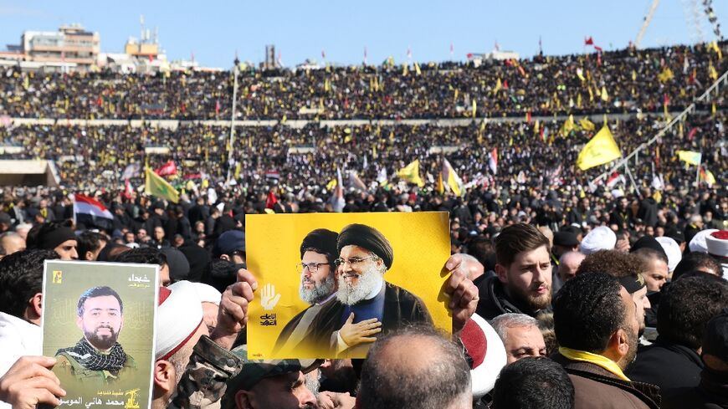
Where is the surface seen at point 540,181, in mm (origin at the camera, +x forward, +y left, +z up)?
(39500, -7478, 959)

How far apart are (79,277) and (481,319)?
1904 mm

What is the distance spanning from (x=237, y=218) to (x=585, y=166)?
8.20m

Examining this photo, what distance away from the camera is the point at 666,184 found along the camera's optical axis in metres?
37.1

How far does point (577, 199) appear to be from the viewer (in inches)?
1009

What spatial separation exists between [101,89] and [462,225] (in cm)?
6063

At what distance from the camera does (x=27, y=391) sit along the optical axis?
258 cm

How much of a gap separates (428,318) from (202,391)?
0.79 m

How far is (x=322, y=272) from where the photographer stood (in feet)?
10.1

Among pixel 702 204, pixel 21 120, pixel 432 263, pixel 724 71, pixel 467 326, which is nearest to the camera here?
pixel 432 263

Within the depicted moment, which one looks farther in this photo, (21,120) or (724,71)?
(21,120)

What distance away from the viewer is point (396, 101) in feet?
216

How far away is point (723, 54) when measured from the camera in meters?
55.9

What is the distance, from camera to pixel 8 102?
69.4 metres

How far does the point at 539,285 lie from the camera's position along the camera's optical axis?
16.2ft

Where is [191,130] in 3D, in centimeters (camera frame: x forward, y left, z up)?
(6619, 1229, 524)

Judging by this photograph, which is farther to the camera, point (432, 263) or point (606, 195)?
point (606, 195)

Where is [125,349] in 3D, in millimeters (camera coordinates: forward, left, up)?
(2857, 731, -445)

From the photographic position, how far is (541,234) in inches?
196

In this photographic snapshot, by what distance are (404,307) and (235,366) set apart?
611 millimetres

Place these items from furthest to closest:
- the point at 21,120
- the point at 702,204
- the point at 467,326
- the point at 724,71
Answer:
the point at 21,120
the point at 724,71
the point at 702,204
the point at 467,326

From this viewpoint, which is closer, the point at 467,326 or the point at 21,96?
the point at 467,326

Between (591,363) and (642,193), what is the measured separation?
24.8 metres
